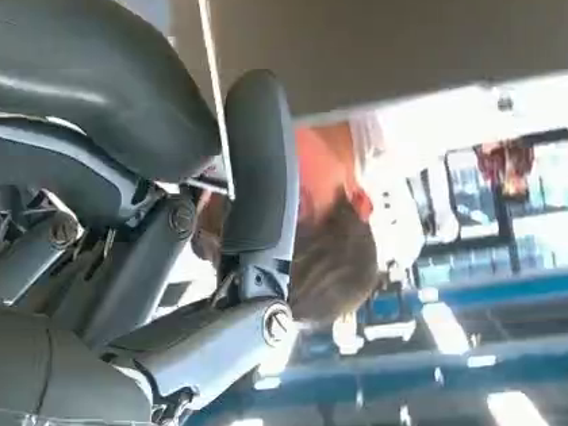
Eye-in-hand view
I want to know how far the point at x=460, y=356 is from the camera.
Approximately 4105 mm
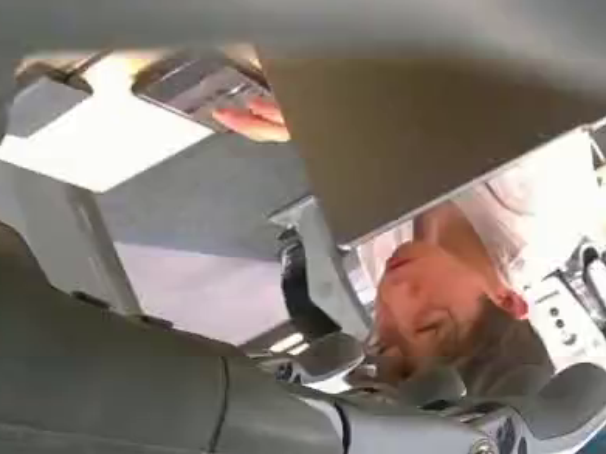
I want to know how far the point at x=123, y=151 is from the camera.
Approximately 675 mm
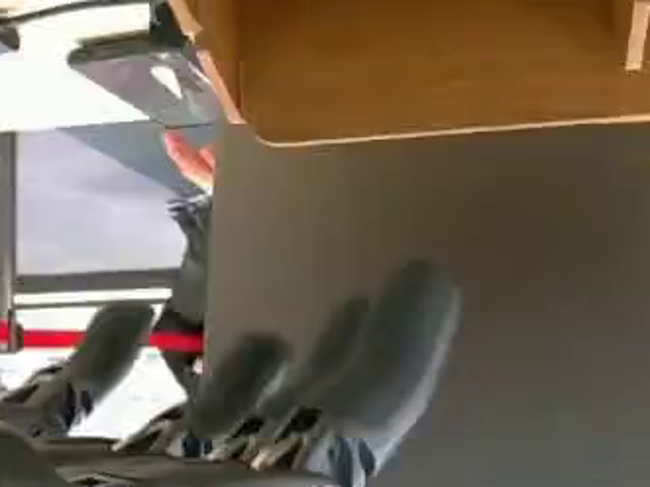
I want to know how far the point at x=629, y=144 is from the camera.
Approximately 317 mm
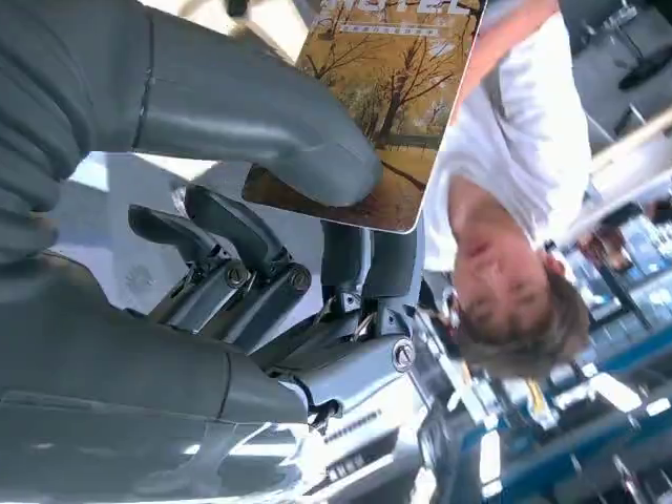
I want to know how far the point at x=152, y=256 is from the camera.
Approximately 1446 mm
